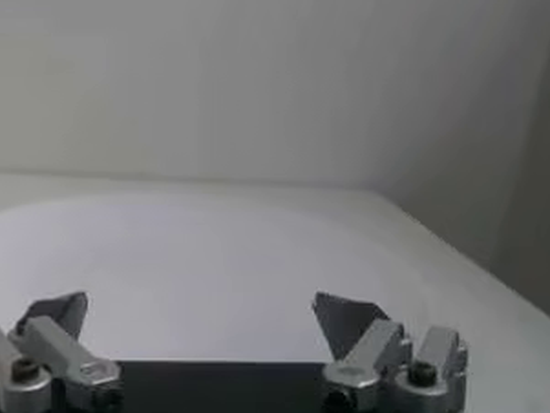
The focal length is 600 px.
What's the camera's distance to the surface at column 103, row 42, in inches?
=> 25.4
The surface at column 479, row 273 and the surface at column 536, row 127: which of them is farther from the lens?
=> surface at column 536, row 127
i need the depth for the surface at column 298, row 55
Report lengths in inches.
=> 28.0
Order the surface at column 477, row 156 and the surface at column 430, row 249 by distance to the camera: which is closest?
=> surface at column 430, row 249
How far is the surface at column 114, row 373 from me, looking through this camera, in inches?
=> 5.7
